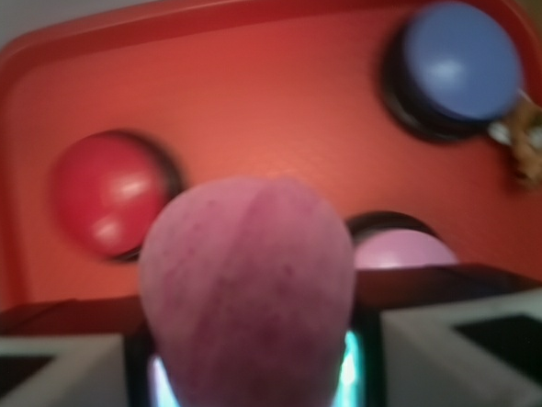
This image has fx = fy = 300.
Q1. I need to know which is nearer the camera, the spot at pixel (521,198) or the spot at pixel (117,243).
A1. The spot at pixel (117,243).

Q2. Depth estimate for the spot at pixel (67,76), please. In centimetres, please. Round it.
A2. 20 centimetres.

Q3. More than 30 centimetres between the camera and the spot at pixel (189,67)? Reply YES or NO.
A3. NO.

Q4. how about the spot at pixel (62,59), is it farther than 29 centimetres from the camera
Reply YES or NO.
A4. NO.

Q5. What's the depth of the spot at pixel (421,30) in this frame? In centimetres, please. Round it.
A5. 16 centimetres.

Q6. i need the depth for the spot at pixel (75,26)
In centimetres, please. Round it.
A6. 19 centimetres.

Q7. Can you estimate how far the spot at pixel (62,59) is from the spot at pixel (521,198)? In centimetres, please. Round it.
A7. 33 centimetres.

